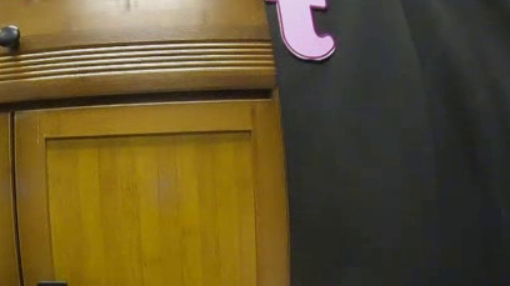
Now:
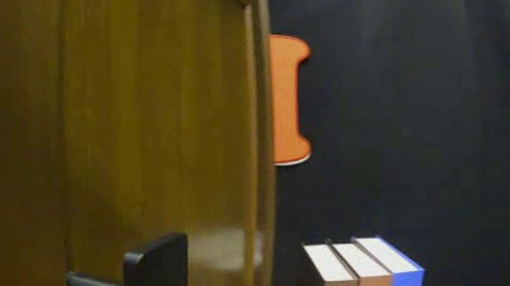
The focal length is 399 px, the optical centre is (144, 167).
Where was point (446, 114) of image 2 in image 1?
[403, 169]
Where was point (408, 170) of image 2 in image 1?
[370, 222]
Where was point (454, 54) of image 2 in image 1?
[410, 113]
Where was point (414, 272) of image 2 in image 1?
out of view
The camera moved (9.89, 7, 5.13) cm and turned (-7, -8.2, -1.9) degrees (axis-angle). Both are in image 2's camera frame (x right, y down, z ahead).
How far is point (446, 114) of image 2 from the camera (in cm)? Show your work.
In image 1: (403, 169)
Lens distortion: too large to triangulate
Depth: about 74.9 cm
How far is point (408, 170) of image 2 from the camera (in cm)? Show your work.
In image 1: (370, 222)
Lens distortion: too large to triangulate
Depth: about 78.1 cm
